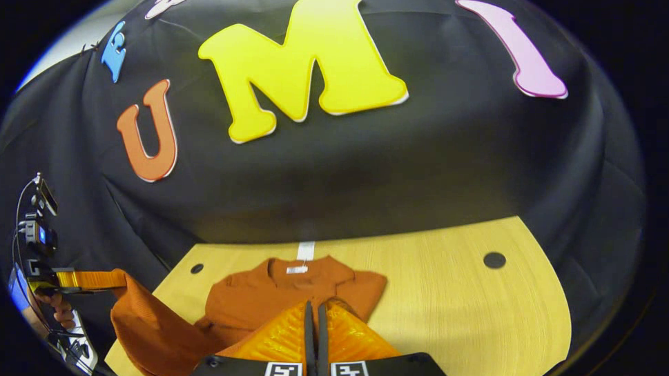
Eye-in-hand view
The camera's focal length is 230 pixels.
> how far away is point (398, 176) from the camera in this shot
~42.8 centimeters.
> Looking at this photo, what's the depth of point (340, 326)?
~9.5 centimeters.
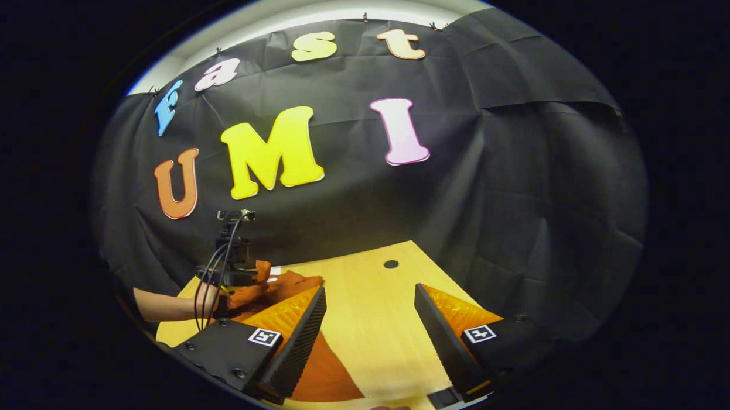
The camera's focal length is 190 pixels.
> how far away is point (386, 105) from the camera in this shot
~61.4 centimeters.
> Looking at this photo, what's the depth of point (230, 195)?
~57.3 centimeters.
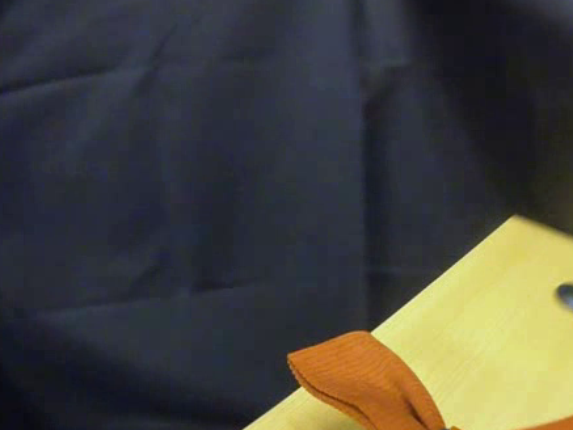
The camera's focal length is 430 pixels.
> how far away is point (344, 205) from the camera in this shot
~58.1 centimeters.
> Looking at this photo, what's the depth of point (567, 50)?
~33.8 centimeters.
